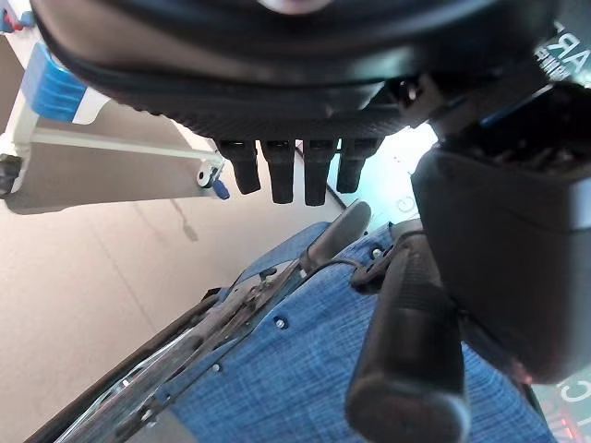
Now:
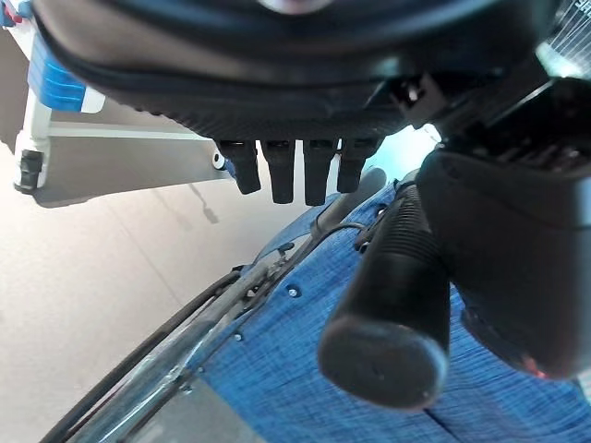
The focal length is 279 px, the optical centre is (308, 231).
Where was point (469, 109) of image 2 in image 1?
on the gripper
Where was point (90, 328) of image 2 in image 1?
[51, 346]
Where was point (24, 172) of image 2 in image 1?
[1, 176]
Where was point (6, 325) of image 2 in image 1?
out of view
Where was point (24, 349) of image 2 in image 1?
out of view
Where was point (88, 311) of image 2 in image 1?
[50, 327]
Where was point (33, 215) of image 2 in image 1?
[3, 221]
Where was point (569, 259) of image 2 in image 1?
on the gripper
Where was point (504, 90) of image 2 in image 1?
on the gripper
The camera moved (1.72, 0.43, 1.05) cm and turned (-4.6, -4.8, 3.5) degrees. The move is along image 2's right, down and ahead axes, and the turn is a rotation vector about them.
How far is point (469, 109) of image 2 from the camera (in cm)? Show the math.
Match in image 1: it moves with the camera, so can't triangulate
Depth by eye ≈ 5.3 cm
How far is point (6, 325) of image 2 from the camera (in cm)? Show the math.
Match in image 1: out of view, so can't triangulate
Depth by eye ≈ 46.6 cm
